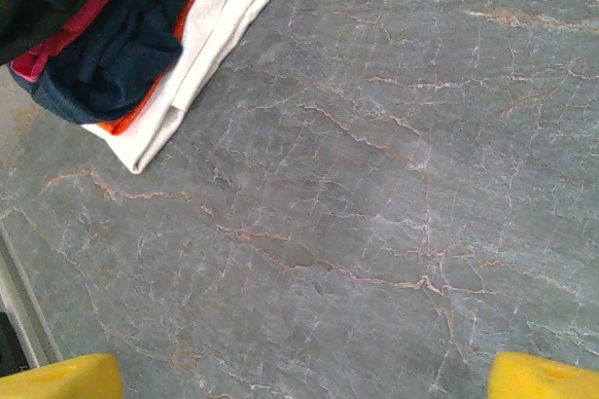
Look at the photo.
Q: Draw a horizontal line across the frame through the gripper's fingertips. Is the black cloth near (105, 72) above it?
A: yes
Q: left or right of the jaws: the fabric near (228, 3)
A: left
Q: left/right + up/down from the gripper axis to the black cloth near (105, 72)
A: 0.148 meters left; 0.042 meters up
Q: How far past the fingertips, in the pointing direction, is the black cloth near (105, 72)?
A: 0.249 meters
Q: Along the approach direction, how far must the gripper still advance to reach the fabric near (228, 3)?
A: 0.297 meters
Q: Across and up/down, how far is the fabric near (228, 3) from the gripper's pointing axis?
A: 0.060 meters left; 0.089 meters up
